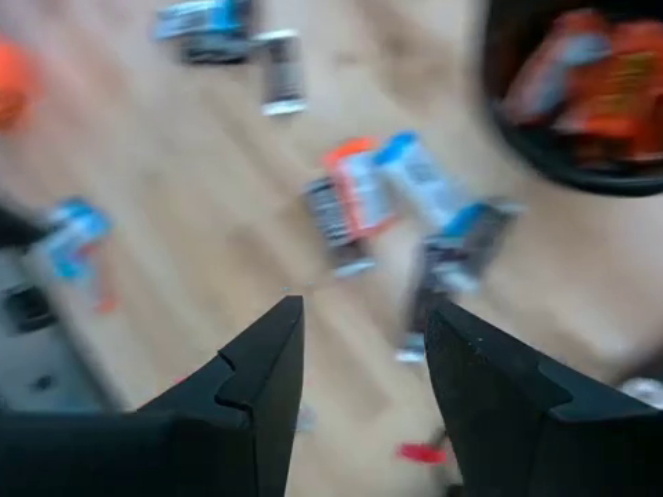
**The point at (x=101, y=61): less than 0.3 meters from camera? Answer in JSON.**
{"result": false}

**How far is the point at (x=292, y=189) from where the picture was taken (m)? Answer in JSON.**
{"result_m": 0.416}

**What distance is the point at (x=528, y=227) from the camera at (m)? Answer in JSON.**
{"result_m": 0.338}

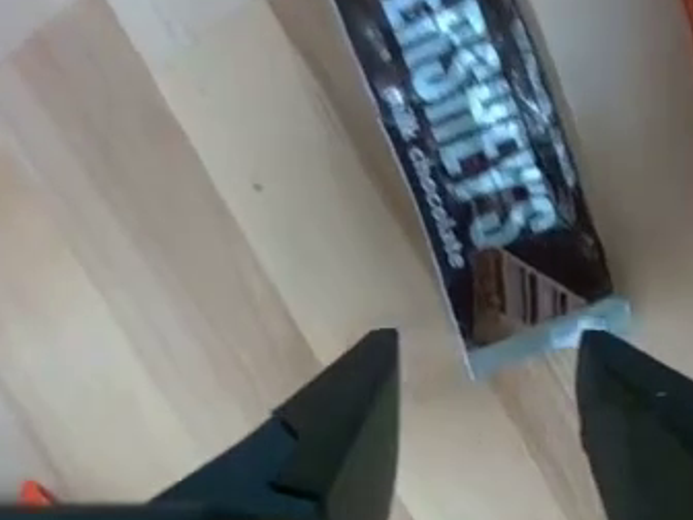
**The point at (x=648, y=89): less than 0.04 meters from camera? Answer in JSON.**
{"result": false}

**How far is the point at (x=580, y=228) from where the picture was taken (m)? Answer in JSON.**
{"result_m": 0.114}

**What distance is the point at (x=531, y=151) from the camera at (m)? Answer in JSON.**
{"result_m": 0.113}

